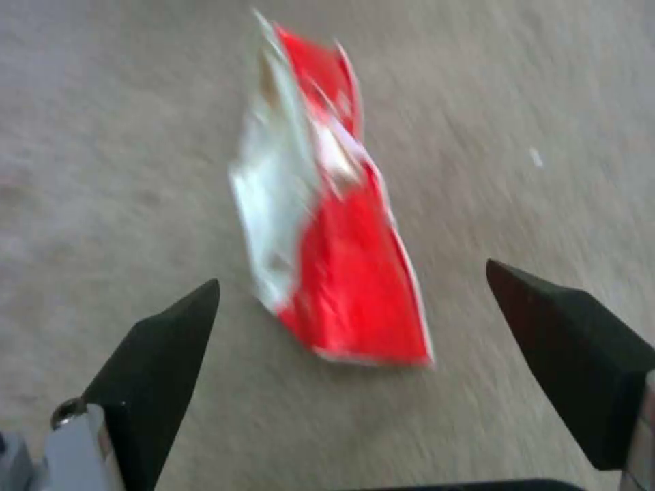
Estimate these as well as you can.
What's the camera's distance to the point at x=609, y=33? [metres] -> It's roughly 0.290 metres from the lens.
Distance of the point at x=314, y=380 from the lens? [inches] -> That's 6.4 inches.
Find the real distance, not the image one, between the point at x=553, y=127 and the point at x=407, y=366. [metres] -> Best guess: 0.181 metres.
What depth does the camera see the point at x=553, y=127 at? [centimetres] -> The depth is 24.3 centimetres.
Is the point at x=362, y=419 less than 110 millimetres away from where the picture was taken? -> no
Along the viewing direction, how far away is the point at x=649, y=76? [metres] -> Approximately 0.278 metres.
